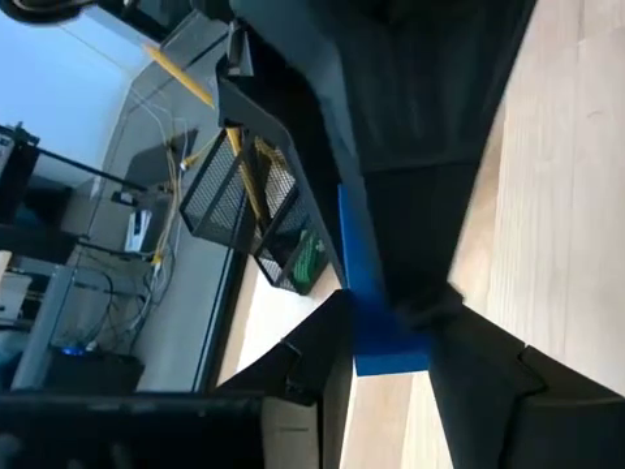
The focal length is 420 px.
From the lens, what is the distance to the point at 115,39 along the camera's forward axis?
4.449 meters

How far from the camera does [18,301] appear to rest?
2732mm

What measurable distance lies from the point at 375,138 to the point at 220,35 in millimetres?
3877

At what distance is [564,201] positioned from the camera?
0.762 ft

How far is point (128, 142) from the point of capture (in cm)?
443.4

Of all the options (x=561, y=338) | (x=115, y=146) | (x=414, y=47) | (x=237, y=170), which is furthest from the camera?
(x=115, y=146)

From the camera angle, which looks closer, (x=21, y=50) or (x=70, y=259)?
(x=70, y=259)

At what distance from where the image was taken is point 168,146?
3572mm

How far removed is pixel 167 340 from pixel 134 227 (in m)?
1.088

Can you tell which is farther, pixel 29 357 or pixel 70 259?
pixel 70 259

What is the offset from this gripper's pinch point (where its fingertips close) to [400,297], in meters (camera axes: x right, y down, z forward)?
(-0.001, -0.006, -0.017)

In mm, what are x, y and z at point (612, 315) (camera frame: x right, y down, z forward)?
(151, 41, 197)

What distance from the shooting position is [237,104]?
13.2 cm

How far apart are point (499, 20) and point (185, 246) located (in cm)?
282.5

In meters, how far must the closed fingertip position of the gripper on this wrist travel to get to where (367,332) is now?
0.008

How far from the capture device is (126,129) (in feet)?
15.191

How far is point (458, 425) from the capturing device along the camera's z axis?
0.256 feet

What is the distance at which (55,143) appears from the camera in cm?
407.8

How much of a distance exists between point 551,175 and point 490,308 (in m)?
0.089

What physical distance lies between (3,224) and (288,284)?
122.96 inches

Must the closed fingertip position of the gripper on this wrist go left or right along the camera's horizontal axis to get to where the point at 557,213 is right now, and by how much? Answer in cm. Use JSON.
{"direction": "right", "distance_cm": 12.3}

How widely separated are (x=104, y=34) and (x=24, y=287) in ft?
9.335

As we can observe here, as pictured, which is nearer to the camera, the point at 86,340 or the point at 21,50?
the point at 86,340

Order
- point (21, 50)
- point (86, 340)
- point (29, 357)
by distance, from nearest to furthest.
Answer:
1. point (29, 357)
2. point (86, 340)
3. point (21, 50)

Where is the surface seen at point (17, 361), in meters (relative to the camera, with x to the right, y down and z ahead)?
(-1.770, 0.768, 2.687)

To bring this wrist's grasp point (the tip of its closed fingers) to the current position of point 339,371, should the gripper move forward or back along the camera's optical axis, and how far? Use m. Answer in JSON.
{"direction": "back", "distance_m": 0.034}

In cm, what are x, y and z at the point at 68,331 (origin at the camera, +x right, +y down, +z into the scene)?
(-157.8, 63.2, 287.1)
